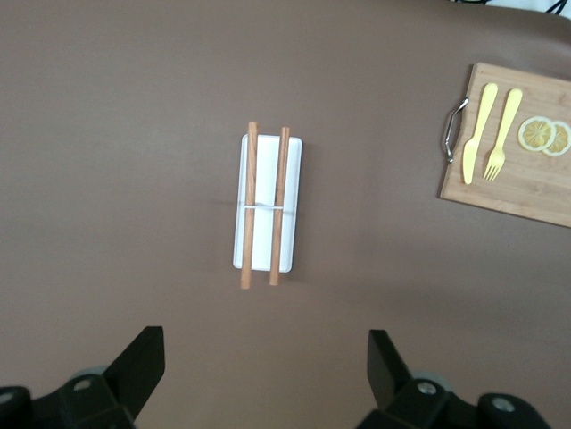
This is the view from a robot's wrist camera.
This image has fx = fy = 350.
The estimated depth of the point at column 324, row 39 from the camera is 60 centimetres.
A string stretched from the point at column 459, row 128 to the point at column 326, row 400 would measure 56 centimetres.
The point at column 359, row 128 lies at a distance from the point at column 450, row 45 of about 21 centimetres.
The camera sees the point at column 459, row 128 at a depth of 61 centimetres.
The Euclidean distance from the point at column 324, row 39 to the point at column 208, row 25 measures 21 centimetres.
In this image, the depth of the point at column 273, row 404 is roughly 66 centimetres.
The distance from the camera to the point at column 208, row 25 is 60 centimetres.
The point at column 359, row 128 lies at roughly 61 centimetres from the camera.
